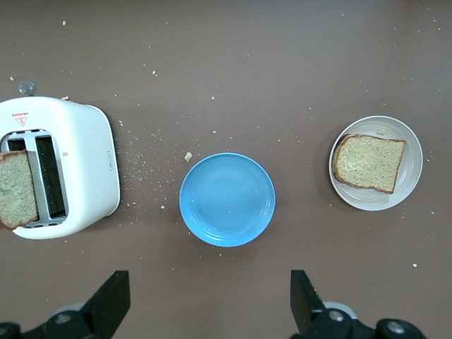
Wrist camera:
gripper advance to level with the blue plate at [227, 198]:
16.5 inches
end effector lateral offset to the blue plate at [227, 198]:
right: 0.3 inches
